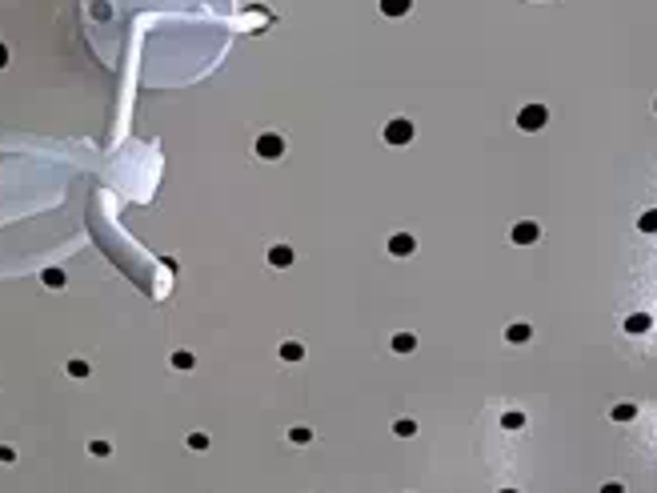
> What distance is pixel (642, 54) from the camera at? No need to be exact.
20 centimetres
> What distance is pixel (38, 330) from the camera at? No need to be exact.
22 centimetres
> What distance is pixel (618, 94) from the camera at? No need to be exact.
20 centimetres
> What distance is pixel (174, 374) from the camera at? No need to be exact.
23 centimetres
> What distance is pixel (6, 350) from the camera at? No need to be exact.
22 centimetres
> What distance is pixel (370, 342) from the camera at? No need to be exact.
23 centimetres
